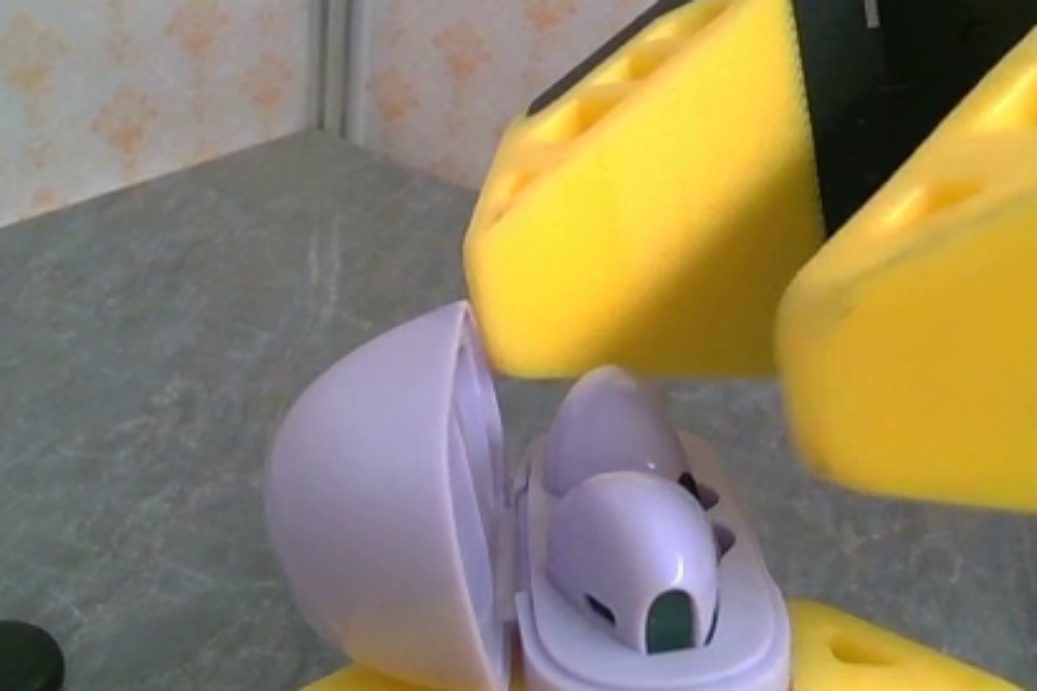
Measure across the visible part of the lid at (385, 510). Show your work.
True size ≈ 2.5 cm
Edge pixels: (381, 334), (390, 674)
Apparent size = √((390 - 381)² + (674 - 334)²) = 340 px
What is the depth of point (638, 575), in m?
0.07
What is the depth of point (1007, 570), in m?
0.54
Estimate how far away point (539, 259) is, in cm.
10.8
